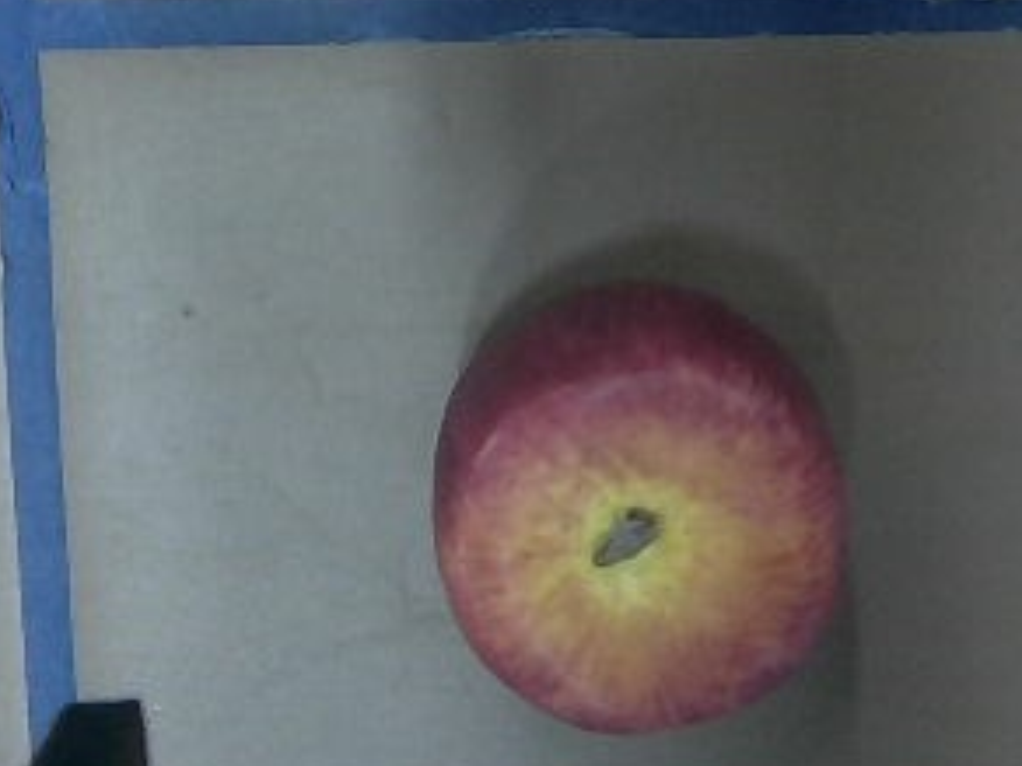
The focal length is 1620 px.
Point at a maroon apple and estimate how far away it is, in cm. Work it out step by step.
Location: (642, 501)
Edge pixels: (640, 285), (640, 729)
Span in the image = 729 − 285 = 444 px
Physical span ≈ 7.1 cm
Depth = focal length × physical span / span in the image = 1620 × 7.1 / 444 = 25.9 cm
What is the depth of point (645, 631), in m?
0.26
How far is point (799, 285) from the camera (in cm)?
26.8
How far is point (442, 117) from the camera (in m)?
0.26
